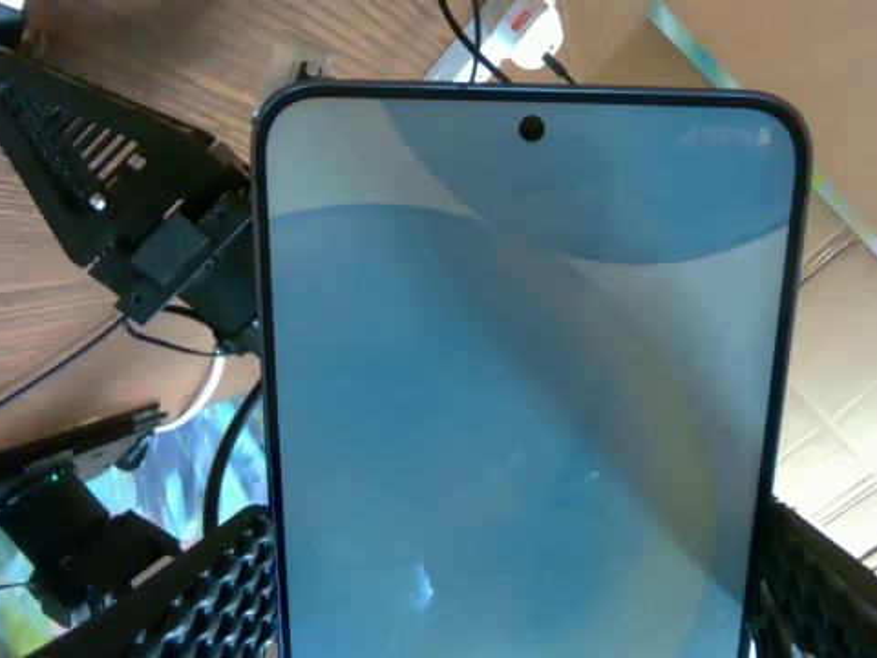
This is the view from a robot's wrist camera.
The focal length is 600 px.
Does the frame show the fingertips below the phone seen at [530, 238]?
yes
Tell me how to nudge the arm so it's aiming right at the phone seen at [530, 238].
0.5 centimeters to the right, then 4.8 centimeters up
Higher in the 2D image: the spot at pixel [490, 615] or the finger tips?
the finger tips
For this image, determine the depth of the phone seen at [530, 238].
8.0 centimeters
